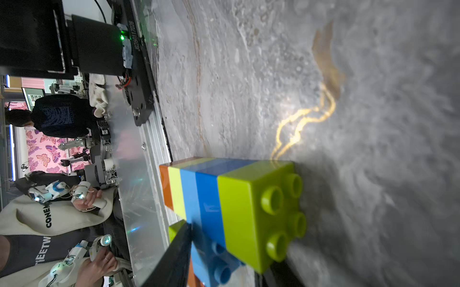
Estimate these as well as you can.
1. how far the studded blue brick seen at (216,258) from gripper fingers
1.6 centimetres
